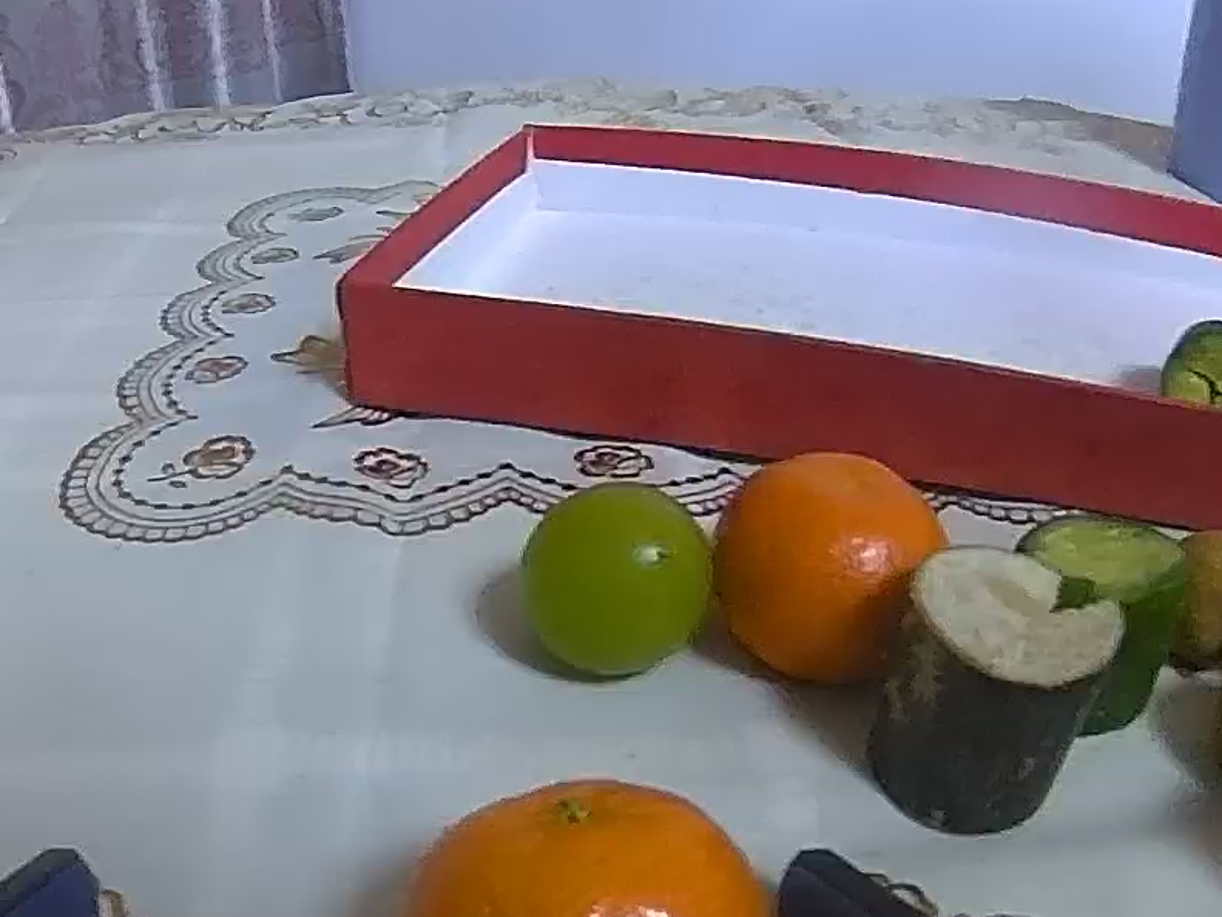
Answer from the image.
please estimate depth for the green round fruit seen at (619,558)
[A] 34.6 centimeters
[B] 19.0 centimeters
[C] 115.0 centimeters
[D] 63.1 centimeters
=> B
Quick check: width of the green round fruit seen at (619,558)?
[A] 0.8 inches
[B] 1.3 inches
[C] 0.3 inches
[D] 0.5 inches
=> B
